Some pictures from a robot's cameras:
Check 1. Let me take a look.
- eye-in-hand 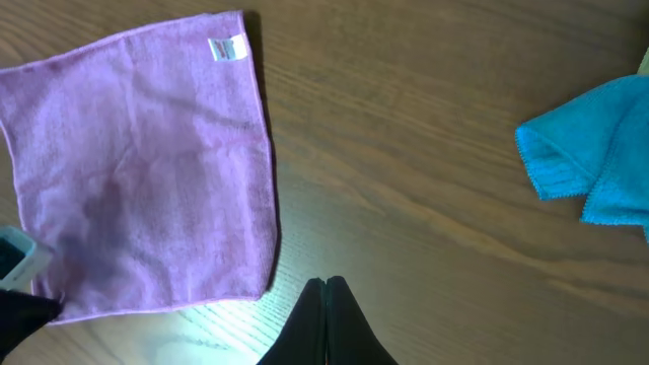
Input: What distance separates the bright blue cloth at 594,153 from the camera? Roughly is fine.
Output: 243 mm
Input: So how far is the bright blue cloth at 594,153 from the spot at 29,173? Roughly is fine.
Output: 555 mm
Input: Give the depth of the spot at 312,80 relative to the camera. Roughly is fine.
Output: 309 mm
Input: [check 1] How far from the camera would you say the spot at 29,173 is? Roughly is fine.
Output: 373 mm
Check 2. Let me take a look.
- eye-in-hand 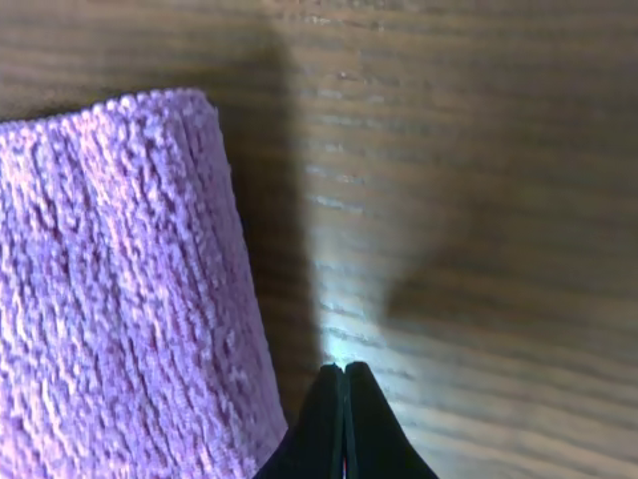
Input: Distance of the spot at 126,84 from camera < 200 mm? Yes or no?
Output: yes
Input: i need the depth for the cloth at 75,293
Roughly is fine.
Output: 104 mm
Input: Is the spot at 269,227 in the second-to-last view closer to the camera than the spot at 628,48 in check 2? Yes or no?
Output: no
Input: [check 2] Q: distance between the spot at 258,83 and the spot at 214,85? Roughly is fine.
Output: 13 mm
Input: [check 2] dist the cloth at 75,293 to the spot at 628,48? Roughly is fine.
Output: 138 mm
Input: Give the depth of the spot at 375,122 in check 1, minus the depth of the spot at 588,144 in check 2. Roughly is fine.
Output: 200 mm
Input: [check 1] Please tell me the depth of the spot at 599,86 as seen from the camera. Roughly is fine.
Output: 240 mm
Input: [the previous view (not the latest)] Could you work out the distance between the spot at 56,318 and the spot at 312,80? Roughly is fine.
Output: 373 mm
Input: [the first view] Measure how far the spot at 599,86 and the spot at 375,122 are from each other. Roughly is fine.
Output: 166 mm
